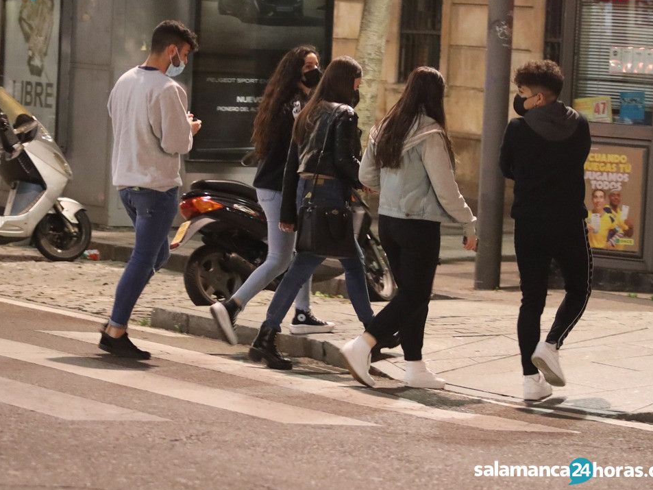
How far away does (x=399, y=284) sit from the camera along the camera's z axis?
15901 millimetres

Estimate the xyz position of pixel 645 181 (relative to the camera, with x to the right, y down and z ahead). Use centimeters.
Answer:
(250, -50, 2418)

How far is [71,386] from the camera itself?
14.3 meters

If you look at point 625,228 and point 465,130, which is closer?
point 625,228

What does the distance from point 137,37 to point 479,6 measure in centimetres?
1160

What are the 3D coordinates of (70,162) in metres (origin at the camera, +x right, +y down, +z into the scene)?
(-2.49, -0.80, 29.89)

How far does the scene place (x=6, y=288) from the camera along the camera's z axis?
22.4 m

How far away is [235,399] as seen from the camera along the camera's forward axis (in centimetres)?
1426

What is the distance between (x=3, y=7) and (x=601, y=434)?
62.0ft

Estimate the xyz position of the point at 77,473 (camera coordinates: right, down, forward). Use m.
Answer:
(-0.88, 0.81, 10.89)

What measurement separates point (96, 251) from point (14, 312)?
22.3ft

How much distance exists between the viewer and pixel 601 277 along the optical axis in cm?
2478

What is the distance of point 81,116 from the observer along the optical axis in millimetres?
29828

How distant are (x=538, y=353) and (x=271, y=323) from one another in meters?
1.88

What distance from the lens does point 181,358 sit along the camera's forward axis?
1694 cm

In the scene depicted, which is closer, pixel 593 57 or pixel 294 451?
pixel 294 451

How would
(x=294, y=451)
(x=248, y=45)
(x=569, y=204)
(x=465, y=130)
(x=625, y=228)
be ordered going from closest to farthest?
(x=294, y=451)
(x=569, y=204)
(x=625, y=228)
(x=248, y=45)
(x=465, y=130)

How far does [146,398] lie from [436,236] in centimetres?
236

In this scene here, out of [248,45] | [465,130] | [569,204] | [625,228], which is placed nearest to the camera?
[569,204]

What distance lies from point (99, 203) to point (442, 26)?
1261 cm

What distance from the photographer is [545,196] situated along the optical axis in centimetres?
1524

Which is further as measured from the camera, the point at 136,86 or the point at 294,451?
the point at 136,86

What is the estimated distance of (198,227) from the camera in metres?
20.4
